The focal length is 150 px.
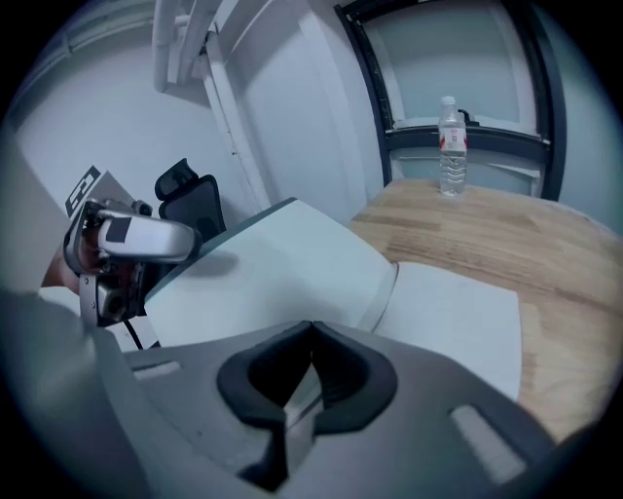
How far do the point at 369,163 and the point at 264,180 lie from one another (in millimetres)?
889

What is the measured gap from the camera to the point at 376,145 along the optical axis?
0.654 m

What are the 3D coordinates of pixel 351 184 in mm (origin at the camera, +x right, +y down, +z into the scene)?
(198, -314, 670)

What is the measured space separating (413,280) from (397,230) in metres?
0.113

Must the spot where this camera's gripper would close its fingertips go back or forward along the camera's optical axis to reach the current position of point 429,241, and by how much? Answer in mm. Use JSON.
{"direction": "forward", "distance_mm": 71}

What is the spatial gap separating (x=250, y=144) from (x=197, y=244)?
124.9 centimetres

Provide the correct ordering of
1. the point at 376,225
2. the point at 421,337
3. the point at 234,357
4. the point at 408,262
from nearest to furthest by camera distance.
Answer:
the point at 234,357 < the point at 421,337 < the point at 408,262 < the point at 376,225

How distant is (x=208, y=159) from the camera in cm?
101.1

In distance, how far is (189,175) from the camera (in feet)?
2.312

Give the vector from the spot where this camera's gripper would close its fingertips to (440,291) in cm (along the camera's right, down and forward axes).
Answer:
(13.0, -1.2, 0.4)

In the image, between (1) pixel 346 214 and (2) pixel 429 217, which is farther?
(1) pixel 346 214

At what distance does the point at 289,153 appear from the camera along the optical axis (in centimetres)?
83.5

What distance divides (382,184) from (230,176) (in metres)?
1.274

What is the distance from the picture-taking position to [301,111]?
603 mm

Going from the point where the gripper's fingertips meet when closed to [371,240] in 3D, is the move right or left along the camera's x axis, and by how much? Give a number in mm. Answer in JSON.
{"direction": "right", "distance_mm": 100}

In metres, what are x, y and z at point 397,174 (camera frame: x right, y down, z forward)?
(0.529, -0.455, 0.772)

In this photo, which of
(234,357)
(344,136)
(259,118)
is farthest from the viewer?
(259,118)

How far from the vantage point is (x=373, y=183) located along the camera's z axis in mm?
694

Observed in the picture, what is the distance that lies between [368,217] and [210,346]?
0.303 m

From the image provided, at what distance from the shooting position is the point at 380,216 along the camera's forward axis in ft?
0.901

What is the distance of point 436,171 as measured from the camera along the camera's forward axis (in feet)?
1.971

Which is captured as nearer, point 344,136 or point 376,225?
point 376,225

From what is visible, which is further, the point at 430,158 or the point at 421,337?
the point at 430,158

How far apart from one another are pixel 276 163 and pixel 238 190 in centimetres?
55.6

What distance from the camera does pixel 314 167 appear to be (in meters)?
0.778

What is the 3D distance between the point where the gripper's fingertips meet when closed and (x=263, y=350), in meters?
0.050

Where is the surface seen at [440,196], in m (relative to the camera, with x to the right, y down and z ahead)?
(0.313, -0.128, 0.278)
